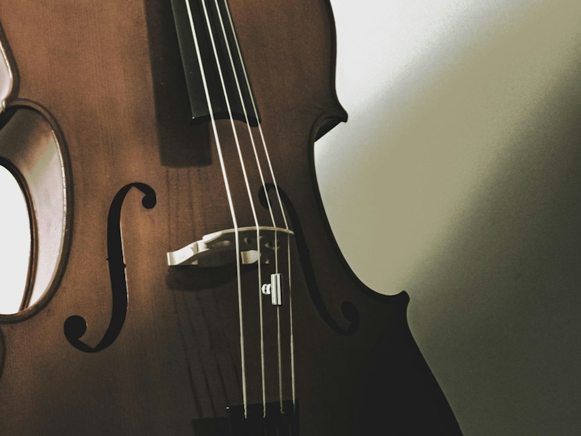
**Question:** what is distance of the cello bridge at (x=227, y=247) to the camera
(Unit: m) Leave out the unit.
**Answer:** 1.058

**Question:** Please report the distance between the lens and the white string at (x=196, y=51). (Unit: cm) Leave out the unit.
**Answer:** 114.8

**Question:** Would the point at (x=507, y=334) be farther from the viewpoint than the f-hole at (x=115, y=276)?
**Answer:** yes

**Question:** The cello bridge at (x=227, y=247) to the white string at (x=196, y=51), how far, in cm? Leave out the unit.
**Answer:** 18.7

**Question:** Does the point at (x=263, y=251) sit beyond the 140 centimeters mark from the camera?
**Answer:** no

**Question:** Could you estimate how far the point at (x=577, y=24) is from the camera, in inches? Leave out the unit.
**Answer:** 55.5

